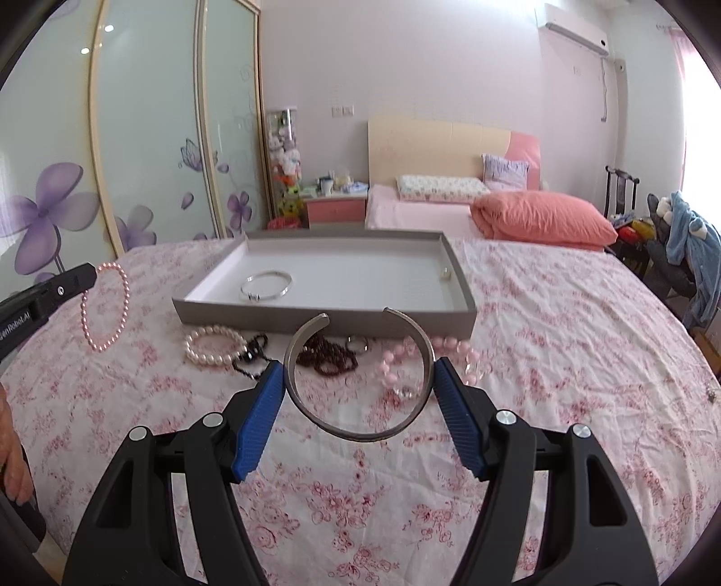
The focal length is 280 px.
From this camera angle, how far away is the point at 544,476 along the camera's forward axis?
0.13m

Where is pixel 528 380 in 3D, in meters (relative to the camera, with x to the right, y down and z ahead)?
(0.148, 0.077, 0.203)

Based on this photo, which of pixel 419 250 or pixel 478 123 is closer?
pixel 419 250

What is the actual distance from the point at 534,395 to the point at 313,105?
2.39 meters

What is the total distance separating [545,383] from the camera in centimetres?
19.7

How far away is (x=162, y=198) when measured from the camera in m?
1.04

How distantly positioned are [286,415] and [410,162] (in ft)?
7.20

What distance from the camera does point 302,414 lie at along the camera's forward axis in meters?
0.19

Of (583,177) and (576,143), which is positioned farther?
(583,177)

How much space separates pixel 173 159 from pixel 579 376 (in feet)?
5.38

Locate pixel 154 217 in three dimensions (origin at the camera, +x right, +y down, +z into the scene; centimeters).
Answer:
(-95.6, -35.3, 100.3)

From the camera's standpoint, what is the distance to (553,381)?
19.7cm

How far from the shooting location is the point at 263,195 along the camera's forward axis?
7.158 ft

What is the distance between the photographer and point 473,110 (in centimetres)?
178.6

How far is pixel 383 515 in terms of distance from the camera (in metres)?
0.13

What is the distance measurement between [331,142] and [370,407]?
227.9cm

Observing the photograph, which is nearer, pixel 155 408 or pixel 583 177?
pixel 155 408

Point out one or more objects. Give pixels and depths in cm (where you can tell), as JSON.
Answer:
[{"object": "silver open cuff bangle", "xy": [360, 373]}, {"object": "pink floral sheet", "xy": [564, 342], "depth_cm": 23.7}, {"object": "white pearl bracelet", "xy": [212, 344]}, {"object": "pink bead bracelet", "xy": [451, 351]}, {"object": "thin silver bangle", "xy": [266, 285]}, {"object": "grey tray", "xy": [353, 322], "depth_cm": 25.1}]
